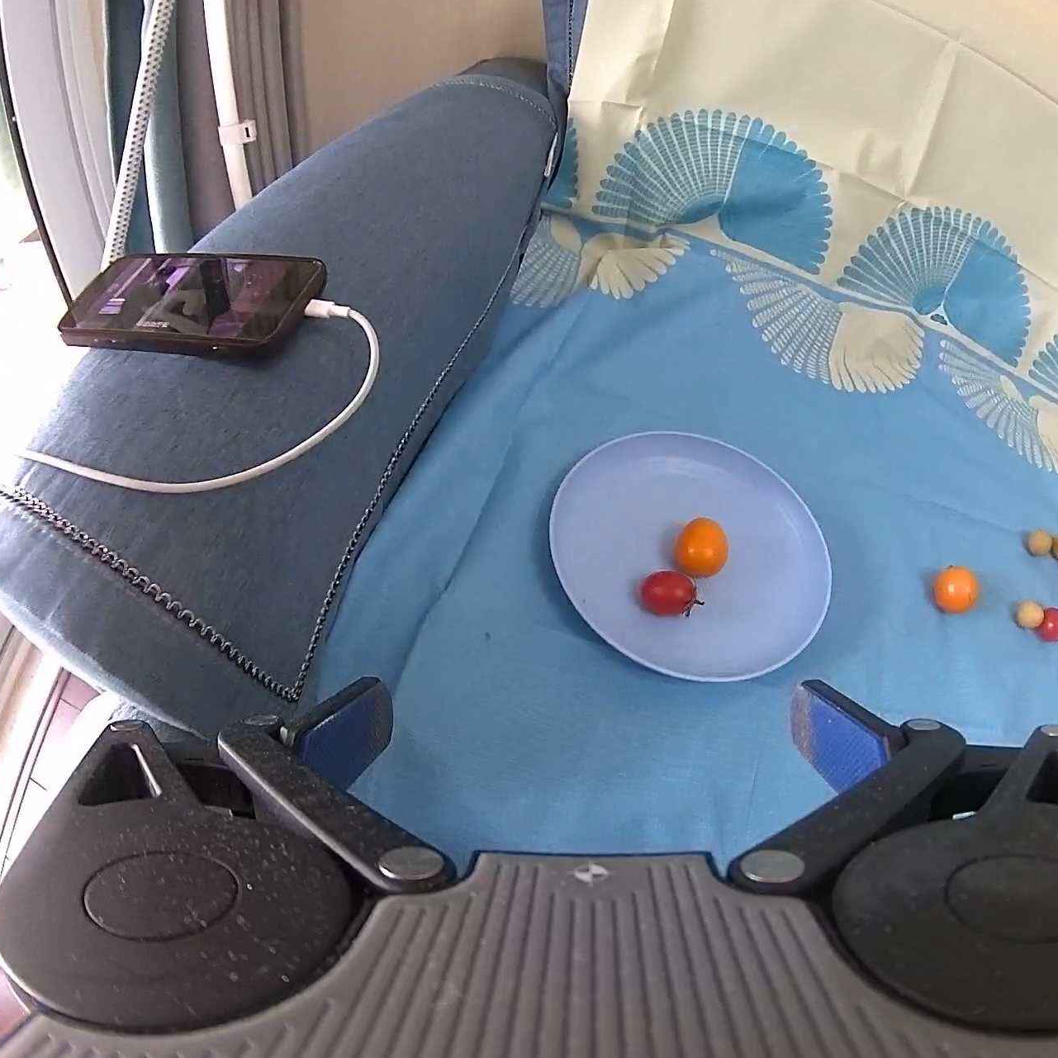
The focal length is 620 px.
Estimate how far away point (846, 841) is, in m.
0.064
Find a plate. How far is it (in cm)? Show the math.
Position in the image: (787, 514)
Edge pixels: (566, 476), (813, 637)
Size in the image = √((813 − 566)² + (637 − 476)²) = 295 px
Real size ≈ 19.3 cm
Distance from the camera = focal length × real size / size in the image = 620 × 19.3 / 295 = 40.6 cm
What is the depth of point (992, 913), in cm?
4.5
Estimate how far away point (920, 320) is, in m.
0.609
